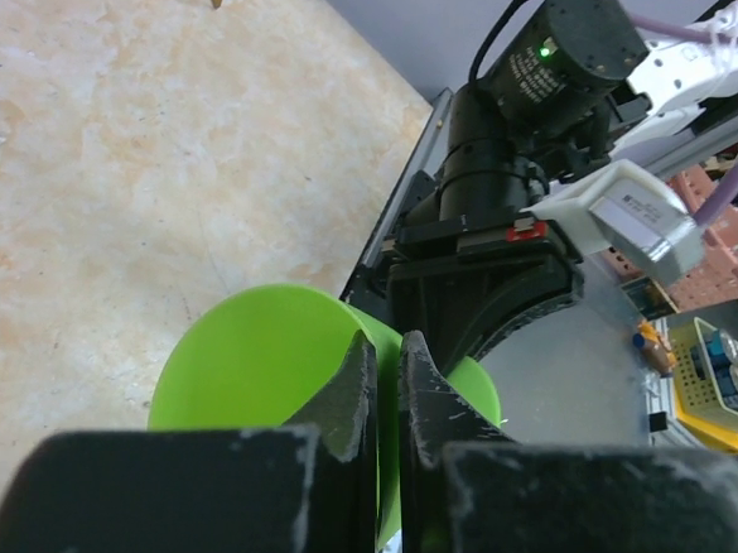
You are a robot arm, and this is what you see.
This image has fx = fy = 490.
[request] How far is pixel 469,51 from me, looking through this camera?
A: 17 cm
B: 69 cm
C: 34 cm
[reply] B
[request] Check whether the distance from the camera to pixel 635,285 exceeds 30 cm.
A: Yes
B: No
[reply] A
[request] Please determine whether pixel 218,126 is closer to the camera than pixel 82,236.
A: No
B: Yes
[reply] A
